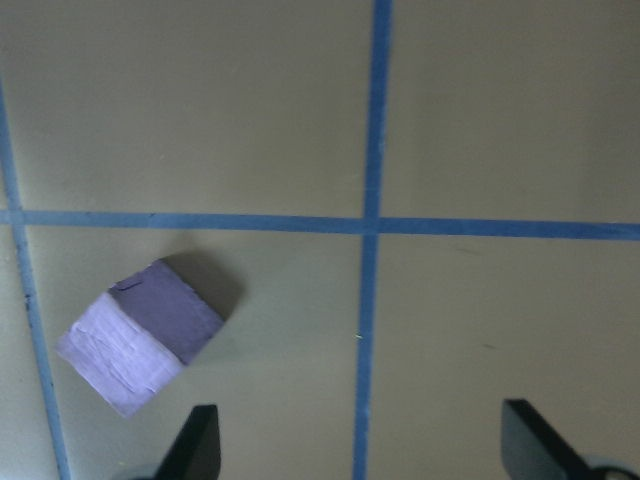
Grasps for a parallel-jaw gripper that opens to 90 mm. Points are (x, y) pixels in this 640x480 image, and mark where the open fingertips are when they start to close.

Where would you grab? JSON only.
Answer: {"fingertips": [[83, 302], [206, 364]]}

